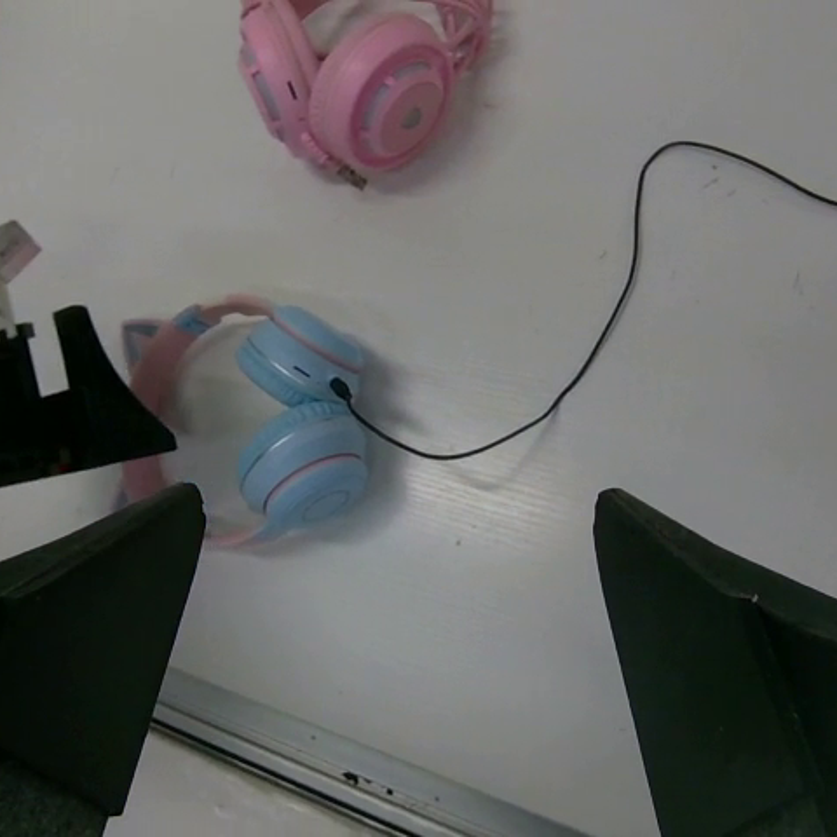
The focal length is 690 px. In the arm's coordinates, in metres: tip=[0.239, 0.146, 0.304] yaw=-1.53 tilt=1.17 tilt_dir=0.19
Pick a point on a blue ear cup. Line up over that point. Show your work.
Blue ear cup: at (304, 469)
Where the gripper would land: (576, 567)
Offset right in the picture ≈ -0.145 m
Offset up in the picture ≈ 0.055 m
Picture right, in the arm's axes = (cos(yaw), sin(yaw)) = (cos(-1.53), sin(-1.53)) = (0.041, -0.999)
Picture up, in the arm's axes = (-sin(yaw), cos(yaw)) = (0.999, 0.041)
Move = offset right * picture right + offset up * picture up = -0.145 * (0.041, -0.999) + 0.055 * (0.999, 0.041) = (0.049, 0.147) m
New position = tip + move = (0.239, 0.146) + (0.049, 0.147) = (0.288, 0.293) m
Length of the move = sqrt(0.049^2 + 0.147^2) = 0.155 m
Lined up before the move (within 0.02 m)? 0.155 >= 0.02, so no
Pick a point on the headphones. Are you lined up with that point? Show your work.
Headphones: at (365, 108)
Where the gripper would land: (576, 567)
Offset right in the picture ≈ -0.104 m
Offset up in the picture ≈ 0.285 m
Picture right, in the arm's axes = (cos(yaw), sin(yaw)) = (cos(-1.53), sin(-1.53)) = (0.041, -0.999)
Picture up, in the arm's axes = (-sin(yaw), cos(yaw)) = (0.999, 0.041)
Move = offset right * picture right + offset up * picture up = -0.104 * (0.041, -0.999) + 0.285 * (0.999, 0.041) = (0.280, 0.116) m
New position = tip + move = (0.239, 0.146) + (0.280, 0.116) = (0.519, 0.262) m
Length of the move = sqrt(0.280^2 + 0.116^2) = 0.303 m
Lined up (within 0.02 m)? 0.303 >= 0.02, so no
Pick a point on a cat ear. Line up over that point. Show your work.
Cat ear: at (140, 332)
Where the gripper would land: (576, 567)
Offset right in the picture ≈ -0.318 m
Offset up in the picture ≈ 0.181 m
Picture right, in the arm's axes = (cos(yaw), sin(yaw)) = (cos(-1.53), sin(-1.53)) = (0.041, -0.999)
Picture up, in the arm's axes = (-sin(yaw), cos(yaw)) = (0.999, 0.041)
Move = offset right * picture right + offset up * picture up = -0.318 * (0.041, -0.999) + 0.181 * (0.999, 0.041) = (0.168, 0.325) m
New position = tip + move = (0.239, 0.146) + (0.168, 0.325) = (0.407, 0.471) m
Length of the move = sqrt(0.168^2 + 0.325^2) = 0.366 m
Lined up before the move (within 0.02 m)? 0.366 >= 0.02, so no
